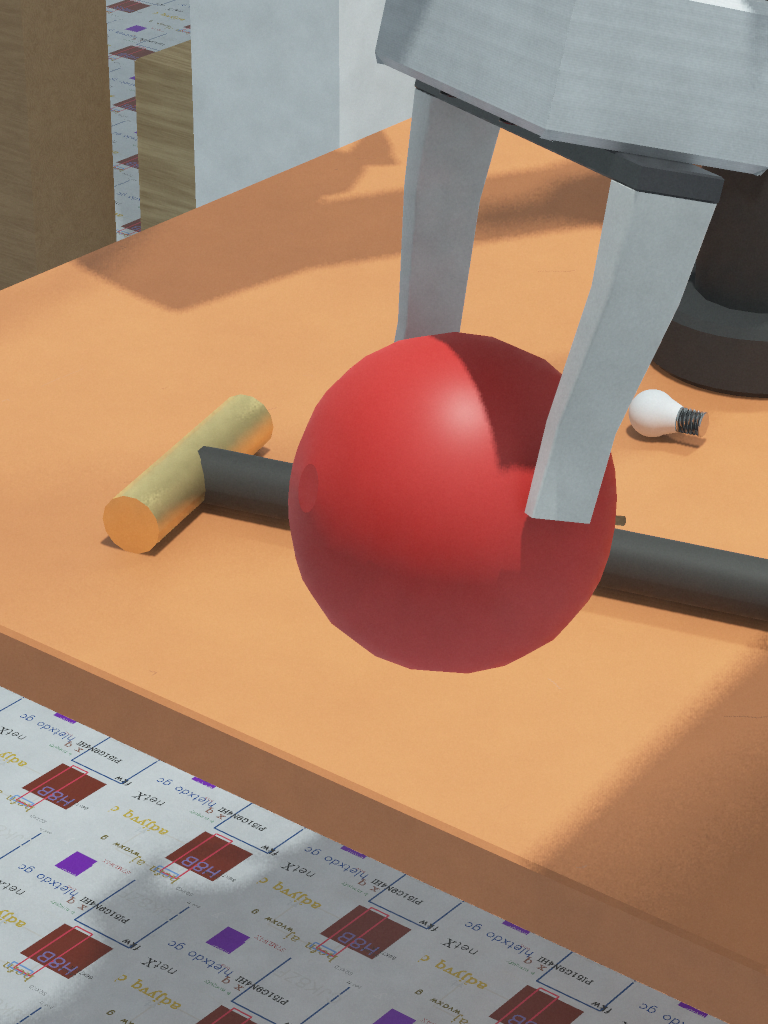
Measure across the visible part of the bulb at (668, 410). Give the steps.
Physical span ~ 1.7 cm
Opposite edges: (668, 395), (668, 433)
Span in pixels = 433 - 395 = 38 px
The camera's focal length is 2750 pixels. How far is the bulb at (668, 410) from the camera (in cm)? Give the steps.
Distance = focal length * physical span / span in pixels = 2750 * 1.7 / 38 = 123.0 cm
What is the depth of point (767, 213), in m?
1.28
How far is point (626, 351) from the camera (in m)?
0.61
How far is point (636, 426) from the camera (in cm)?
125.6
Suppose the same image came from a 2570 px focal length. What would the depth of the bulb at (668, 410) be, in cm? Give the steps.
Distance = focal length * physical span / span in pixels = 2570 * 1.7 / 38 = 115.0 cm
